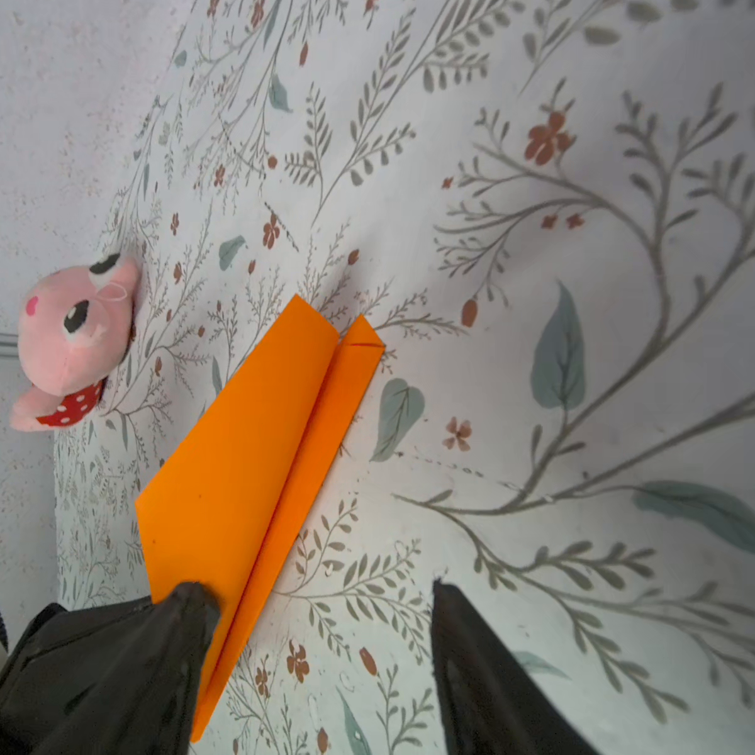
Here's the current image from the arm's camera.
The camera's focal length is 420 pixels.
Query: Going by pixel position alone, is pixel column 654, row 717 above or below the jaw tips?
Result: In the image, pixel column 654, row 717 is below the jaw tips.
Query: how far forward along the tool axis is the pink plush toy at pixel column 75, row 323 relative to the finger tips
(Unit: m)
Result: Approximately 0.254 meters.
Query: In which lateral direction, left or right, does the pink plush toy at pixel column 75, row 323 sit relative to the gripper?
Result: The answer is left.
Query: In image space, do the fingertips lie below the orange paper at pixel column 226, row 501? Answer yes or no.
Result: Yes.
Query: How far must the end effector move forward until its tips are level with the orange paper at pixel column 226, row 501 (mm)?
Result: 70 millimeters.
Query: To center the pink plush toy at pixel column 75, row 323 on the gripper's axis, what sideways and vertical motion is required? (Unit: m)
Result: It's 0.188 meters left and 0.034 meters down.
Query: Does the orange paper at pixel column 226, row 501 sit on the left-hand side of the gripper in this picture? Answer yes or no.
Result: Yes.
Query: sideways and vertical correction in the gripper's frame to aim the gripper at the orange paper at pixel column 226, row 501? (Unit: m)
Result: Go 0.036 meters left and 0.037 meters down.
